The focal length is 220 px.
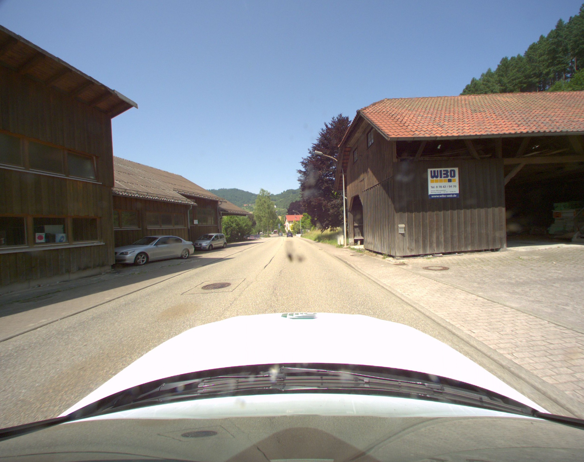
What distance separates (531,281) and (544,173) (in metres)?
10.7

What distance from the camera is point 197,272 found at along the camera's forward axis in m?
9.05

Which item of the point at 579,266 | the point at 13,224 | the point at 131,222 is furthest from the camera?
the point at 131,222

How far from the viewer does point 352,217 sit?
17.4m

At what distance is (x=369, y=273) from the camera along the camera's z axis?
7447 millimetres

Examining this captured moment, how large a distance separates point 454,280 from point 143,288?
354 inches

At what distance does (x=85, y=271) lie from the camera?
27.4 ft

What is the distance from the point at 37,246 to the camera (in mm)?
7053

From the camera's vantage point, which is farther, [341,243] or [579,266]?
[341,243]

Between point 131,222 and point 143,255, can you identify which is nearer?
point 143,255

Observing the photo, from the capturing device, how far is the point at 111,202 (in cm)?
926

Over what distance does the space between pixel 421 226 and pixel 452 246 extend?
1.61 m

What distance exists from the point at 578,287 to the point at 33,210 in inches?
571

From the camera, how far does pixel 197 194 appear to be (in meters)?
21.6

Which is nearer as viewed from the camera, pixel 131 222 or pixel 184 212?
pixel 131 222

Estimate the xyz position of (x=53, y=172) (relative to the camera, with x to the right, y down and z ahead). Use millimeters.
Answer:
(-8269, -1941, 7461)

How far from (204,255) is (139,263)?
4.83m

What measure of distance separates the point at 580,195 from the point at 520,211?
3.40m

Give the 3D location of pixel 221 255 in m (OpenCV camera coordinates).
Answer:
(-5.35, 1.82, 15.67)

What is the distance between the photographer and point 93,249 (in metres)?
8.55

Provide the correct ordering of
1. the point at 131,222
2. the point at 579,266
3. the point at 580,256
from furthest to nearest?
the point at 131,222 → the point at 580,256 → the point at 579,266

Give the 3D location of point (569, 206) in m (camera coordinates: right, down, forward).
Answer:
(16.22, -1.33, 12.95)

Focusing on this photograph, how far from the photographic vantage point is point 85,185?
833 centimetres
